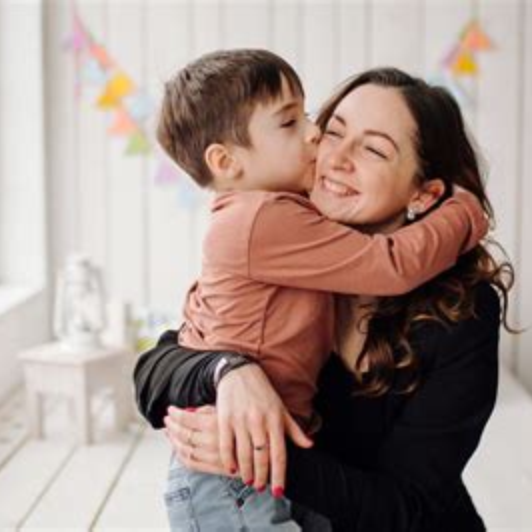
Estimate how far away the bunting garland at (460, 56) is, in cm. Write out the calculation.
Edges: (480, 22), (451, 93)
Real size ≈ 26.8 cm
Size in pixels = √((480 - 451)² + (93 - 22)²) = 77 px
Focal length ≈ 1170 px
Depth = focal length · real size / size in pixels = 1170 · 26.8 / 77 = 407.2 cm
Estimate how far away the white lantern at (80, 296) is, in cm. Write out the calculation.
Edges: (81, 254), (78, 347)
Real size ≈ 27.9 cm
Size in pixels = √((81 - 78)² + (347 - 254)²) = 93 px
Depth = focal length · real size / size in pixels = 1170 · 27.9 / 93 = 351.0 cm
